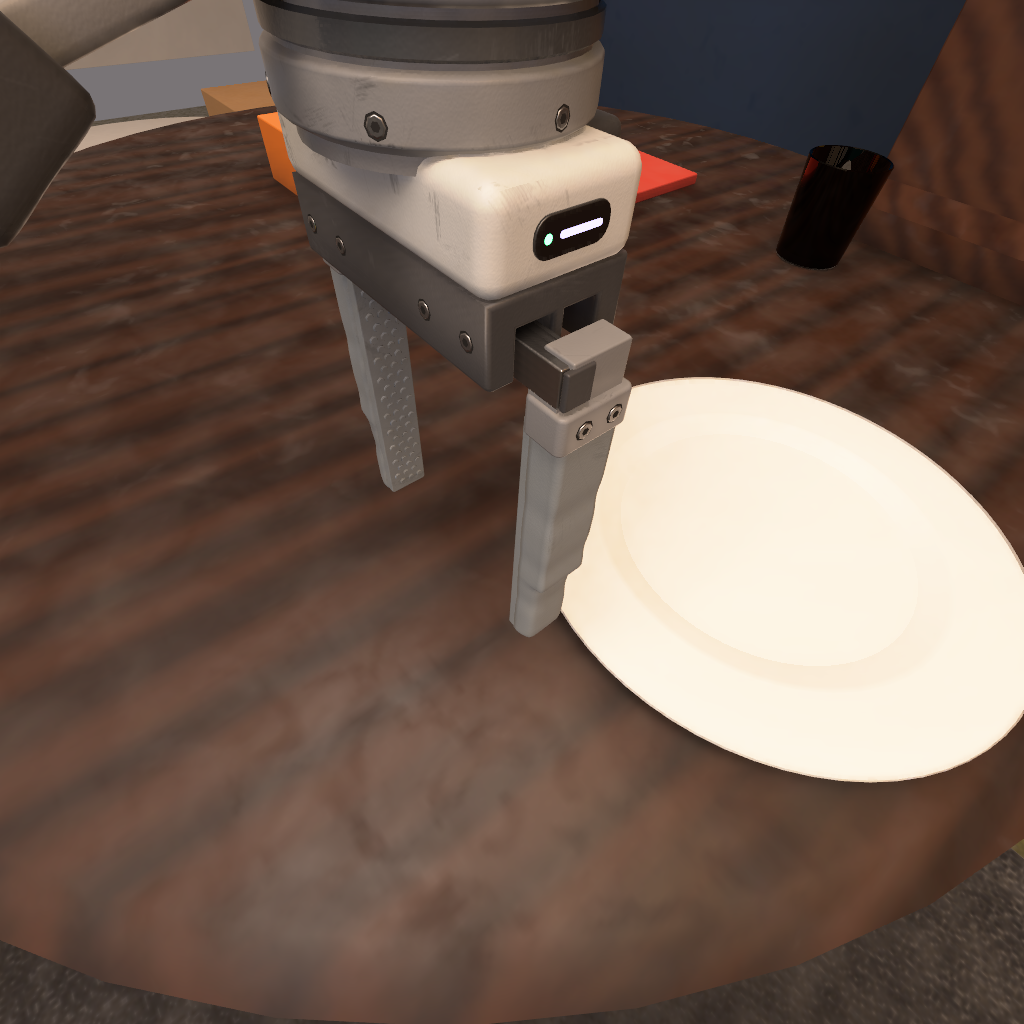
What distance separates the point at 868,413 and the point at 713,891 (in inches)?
12.95

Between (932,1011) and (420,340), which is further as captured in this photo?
(932,1011)

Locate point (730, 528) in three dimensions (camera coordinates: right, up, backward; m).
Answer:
(0.122, -0.009, -0.301)

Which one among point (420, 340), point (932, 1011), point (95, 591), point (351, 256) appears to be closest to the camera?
point (351, 256)

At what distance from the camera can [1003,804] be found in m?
0.225

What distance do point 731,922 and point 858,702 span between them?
0.341 ft

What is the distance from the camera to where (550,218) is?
93 mm

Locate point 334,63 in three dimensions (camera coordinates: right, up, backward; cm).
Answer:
(-2.8, 7.0, -8.4)

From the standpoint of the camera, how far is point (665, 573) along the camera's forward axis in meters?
0.279

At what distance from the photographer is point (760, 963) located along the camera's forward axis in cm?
19.4

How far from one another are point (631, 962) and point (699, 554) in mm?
178

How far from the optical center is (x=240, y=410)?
0.355m

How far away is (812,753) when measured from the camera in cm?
21.8

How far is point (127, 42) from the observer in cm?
262.5

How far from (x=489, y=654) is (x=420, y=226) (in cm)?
19.4

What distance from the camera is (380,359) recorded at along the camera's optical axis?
7.47 inches

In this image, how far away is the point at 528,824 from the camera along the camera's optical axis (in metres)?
0.208

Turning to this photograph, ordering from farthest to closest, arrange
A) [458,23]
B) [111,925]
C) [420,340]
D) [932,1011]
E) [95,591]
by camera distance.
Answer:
[932,1011], [420,340], [95,591], [111,925], [458,23]

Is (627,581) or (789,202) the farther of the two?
(789,202)

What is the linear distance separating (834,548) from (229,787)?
0.312 m

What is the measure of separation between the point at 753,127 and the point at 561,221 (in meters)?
1.491

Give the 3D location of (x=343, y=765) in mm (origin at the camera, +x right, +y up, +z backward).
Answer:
(-69, -103, -219)

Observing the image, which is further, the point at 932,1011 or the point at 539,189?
the point at 932,1011
